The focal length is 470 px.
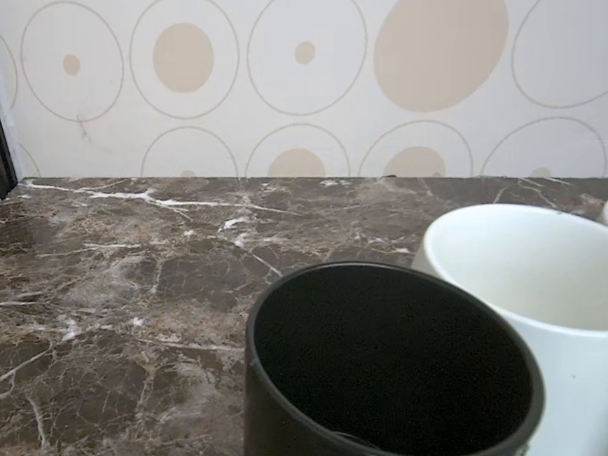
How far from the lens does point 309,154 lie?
502 mm

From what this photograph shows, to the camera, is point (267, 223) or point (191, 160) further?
point (191, 160)

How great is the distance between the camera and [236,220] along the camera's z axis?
1.300ft

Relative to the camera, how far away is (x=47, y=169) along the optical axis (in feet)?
1.561

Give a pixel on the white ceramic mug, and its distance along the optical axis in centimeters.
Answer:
[575,330], 18.0 centimeters

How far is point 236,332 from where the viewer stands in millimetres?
287

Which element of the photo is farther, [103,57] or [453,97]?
[453,97]

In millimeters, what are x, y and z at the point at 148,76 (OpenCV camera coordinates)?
(-153, -138, 448)

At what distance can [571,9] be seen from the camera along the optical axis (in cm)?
47.1

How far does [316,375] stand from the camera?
20.2 cm

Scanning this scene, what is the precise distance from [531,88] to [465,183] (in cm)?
10.0

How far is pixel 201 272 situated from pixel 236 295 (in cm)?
3.6

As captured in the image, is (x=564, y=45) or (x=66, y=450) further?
(x=564, y=45)

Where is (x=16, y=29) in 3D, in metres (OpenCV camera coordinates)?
(-0.274, -0.182, 0.412)

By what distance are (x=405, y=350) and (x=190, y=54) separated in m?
0.351

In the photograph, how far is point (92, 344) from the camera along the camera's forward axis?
0.263 meters

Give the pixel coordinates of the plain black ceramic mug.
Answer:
(370,432)

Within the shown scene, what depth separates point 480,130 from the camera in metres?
0.510

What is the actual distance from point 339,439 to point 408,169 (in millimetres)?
415
